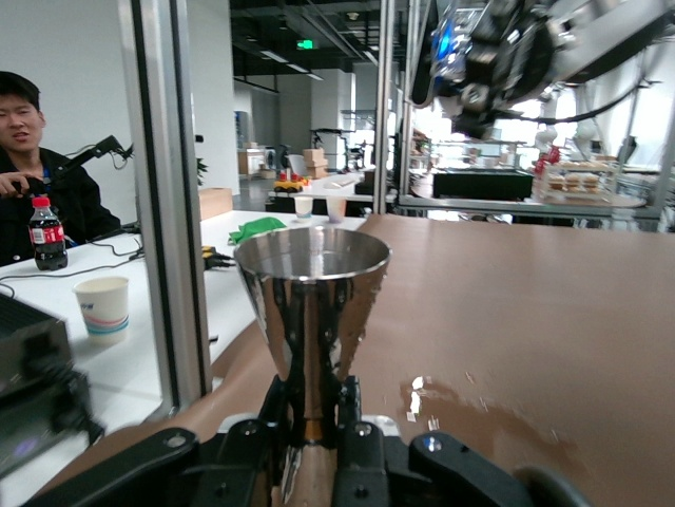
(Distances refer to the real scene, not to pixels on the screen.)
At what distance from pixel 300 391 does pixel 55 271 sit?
3.204 ft

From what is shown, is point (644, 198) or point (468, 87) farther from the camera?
point (644, 198)

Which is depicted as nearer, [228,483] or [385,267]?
[228,483]

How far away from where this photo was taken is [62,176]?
155.8 cm

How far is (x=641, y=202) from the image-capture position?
1943mm

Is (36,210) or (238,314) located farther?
(36,210)

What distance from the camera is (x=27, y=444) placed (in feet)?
1.213

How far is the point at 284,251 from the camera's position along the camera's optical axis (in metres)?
0.136

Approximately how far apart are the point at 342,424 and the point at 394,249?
961mm

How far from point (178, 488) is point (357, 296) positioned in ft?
0.226

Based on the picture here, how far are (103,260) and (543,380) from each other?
970 millimetres

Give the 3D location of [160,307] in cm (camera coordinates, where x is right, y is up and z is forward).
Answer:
(-17.0, -4.7, 38.6)

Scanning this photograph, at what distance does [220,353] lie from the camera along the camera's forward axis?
54.6 centimetres

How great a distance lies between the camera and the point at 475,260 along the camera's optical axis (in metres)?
0.996

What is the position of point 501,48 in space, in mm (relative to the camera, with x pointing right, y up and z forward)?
(142, 185, 357)

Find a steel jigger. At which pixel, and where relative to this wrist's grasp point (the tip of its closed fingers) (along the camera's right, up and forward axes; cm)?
[310,306], offset (0.3, 5.0, -6.0)

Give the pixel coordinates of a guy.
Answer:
(33,169)

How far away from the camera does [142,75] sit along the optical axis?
0.328 meters

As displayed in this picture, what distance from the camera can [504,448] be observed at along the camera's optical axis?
38.2 cm
